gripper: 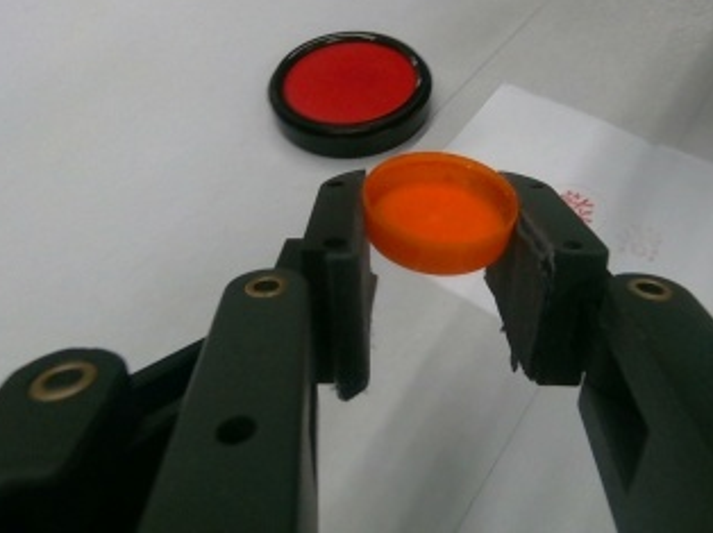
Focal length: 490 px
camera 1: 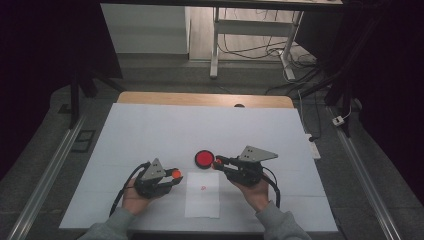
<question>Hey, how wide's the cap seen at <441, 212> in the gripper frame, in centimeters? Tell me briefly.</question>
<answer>Probably around 2.3 centimeters.</answer>
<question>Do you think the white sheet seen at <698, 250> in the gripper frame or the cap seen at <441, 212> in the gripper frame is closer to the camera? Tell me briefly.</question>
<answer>The cap, by the look of it.</answer>
